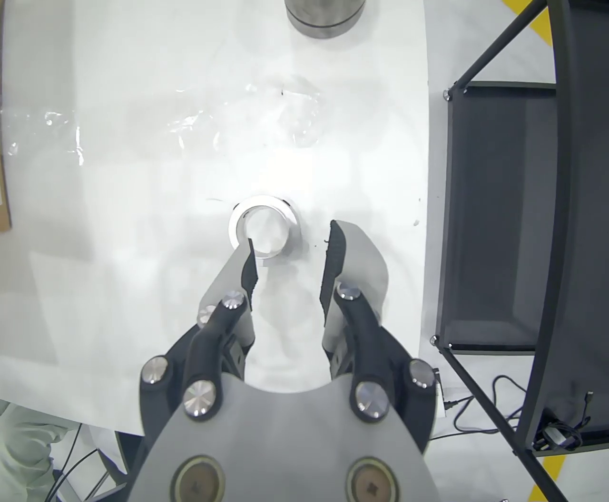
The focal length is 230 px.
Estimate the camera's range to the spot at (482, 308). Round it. 67 cm
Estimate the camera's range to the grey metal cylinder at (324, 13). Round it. 12 cm
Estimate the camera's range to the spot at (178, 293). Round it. 18 cm
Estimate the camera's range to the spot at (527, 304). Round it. 64 cm
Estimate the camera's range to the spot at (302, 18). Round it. 13 cm
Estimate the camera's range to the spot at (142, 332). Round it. 19 cm
